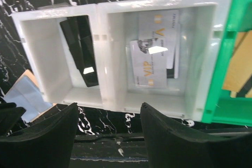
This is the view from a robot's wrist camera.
Tell me the along-axis distance from the gripper's tips to the silvery card at x=149, y=68. (Unit: millimeters) A rough figure will do. Digits only. 101
If the end effector travels 45 mm straight along where it's pointed, does it stop short of the white plastic two-compartment tray at x=102, y=52? yes
I'd like the distance from the camera to the green plastic bin at x=222, y=69. (Unit: millimeters) A rough figure will do. Digits only. 151
left or right of the gripper, the green plastic bin at x=222, y=69? right
Would lining up on the silvery card at x=149, y=68 mean heading right? yes
Side offset from my fingertips to the white plastic two-compartment tray at x=102, y=52 in millimeters? A rough figure will do. left: 7
